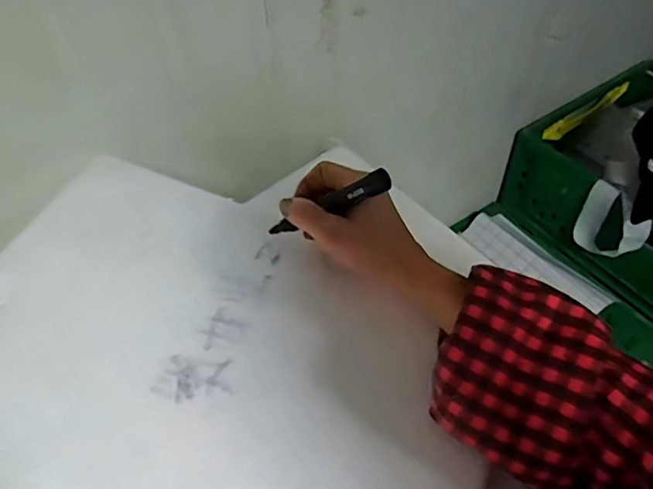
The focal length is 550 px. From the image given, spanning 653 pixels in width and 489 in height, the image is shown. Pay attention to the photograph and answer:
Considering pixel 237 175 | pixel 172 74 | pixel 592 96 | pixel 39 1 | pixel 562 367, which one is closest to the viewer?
pixel 562 367

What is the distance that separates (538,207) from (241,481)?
2.981 feet

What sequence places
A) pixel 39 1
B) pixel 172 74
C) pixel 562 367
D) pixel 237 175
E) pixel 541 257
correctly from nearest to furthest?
pixel 562 367, pixel 39 1, pixel 172 74, pixel 237 175, pixel 541 257

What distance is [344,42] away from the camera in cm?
67.0

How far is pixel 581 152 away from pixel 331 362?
0.98 meters

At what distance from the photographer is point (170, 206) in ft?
1.60

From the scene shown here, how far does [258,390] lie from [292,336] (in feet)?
0.16

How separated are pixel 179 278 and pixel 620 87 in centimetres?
120.3

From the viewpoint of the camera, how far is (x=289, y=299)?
453 millimetres

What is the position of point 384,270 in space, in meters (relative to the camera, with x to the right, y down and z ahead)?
(0.044, 0.020, 0.419)

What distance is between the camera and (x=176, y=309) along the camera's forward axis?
0.44m

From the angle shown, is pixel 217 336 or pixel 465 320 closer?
pixel 465 320

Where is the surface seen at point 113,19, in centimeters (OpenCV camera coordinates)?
(-18.8, -19.8, 48.8)

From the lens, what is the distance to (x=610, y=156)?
114.8 centimetres

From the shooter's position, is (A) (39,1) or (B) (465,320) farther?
(A) (39,1)

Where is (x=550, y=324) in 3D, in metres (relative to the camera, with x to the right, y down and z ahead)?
(0.156, 0.056, 0.387)

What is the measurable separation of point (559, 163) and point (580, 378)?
0.75 meters

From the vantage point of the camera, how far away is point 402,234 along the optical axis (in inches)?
17.37

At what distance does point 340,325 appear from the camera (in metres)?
0.44

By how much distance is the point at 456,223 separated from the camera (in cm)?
116.9

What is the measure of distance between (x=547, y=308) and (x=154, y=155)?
1.301 feet

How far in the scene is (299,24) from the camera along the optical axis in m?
0.61

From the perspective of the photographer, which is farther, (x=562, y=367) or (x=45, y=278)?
(x=45, y=278)
